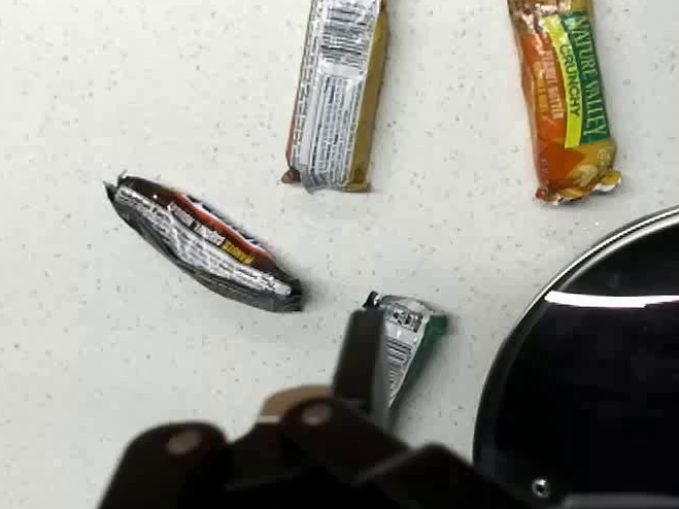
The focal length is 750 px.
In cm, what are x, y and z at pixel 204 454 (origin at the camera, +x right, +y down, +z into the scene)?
(-1.8, 2.7, 10.6)

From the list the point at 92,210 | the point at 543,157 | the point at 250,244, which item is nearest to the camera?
the point at 543,157

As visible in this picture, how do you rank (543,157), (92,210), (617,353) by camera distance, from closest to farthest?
(543,157), (617,353), (92,210)

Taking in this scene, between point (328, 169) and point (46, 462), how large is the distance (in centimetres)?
28.4

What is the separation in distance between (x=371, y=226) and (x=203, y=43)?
0.140 meters

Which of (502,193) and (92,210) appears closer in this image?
(502,193)

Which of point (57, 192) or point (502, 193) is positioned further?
point (57, 192)

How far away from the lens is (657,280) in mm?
395

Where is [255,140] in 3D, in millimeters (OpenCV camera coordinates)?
(-47, -66, 446)

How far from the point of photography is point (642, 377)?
407 mm

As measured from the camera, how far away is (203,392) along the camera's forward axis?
489mm

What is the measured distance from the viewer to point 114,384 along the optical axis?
50.4 cm

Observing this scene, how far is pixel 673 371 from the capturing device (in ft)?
1.323

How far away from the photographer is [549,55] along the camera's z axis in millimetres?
367

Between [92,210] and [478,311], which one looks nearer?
[478,311]

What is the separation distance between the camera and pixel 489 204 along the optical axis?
41.7 centimetres

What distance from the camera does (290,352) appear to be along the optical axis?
468mm

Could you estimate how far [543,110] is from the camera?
374 mm

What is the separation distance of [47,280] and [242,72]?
184mm

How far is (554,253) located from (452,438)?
5.10 inches

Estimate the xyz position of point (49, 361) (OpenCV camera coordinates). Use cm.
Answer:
(-18.2, 6.8, 51.2)

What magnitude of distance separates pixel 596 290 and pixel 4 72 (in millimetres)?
369
